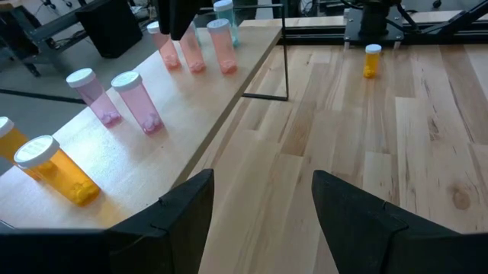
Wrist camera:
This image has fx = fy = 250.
### How far must the arm move sideways so the gripper is aligned with the white cap seen at column 34, row 153 (inches)?
left by 6.2

### find the forward offset of the white-capped pink bottle seen at column 219, row 26 from the fingertips along the tool axis
(in inches) Leave out the unit.
9.3

### With depth held fixed, what translation aligns the gripper with the white-capped pink bottle seen at column 219, row 26 (inches)?
left by 1.7, up by 3.3

